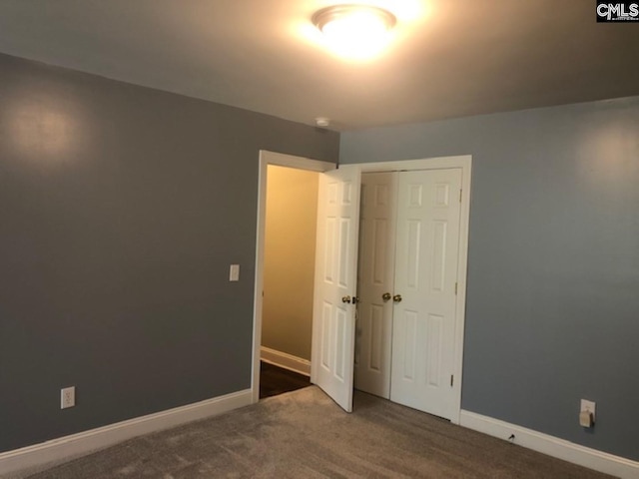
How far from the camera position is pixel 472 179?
3533 millimetres

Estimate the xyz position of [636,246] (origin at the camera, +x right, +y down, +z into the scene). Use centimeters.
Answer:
(192, 5, 284)

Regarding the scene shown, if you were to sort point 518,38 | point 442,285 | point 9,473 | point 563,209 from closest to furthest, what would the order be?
point 518,38 < point 9,473 < point 563,209 < point 442,285

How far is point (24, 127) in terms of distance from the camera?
103 inches

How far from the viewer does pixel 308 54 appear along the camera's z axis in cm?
236

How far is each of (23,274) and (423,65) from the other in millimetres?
2492

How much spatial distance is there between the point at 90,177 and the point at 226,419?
6.43 ft

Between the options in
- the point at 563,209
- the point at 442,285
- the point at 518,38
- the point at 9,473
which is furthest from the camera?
the point at 442,285

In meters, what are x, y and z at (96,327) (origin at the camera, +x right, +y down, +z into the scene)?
(-1.40, 0.55, 2.94)

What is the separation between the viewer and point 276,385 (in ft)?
14.1

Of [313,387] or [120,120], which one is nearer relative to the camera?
[120,120]

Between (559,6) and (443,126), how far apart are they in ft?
6.34

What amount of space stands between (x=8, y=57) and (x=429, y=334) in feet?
11.0

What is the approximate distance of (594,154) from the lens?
2.99 metres

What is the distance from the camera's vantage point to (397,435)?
3342mm

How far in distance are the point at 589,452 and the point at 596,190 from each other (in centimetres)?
167

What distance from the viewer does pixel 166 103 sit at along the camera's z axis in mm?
3184

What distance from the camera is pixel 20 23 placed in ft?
6.98

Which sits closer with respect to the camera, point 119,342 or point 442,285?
point 119,342

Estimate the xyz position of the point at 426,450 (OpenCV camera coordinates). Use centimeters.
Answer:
(72, 141, 313)

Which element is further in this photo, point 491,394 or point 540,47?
point 491,394

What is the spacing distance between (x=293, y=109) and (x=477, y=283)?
6.27ft

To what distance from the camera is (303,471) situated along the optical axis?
2.78 m
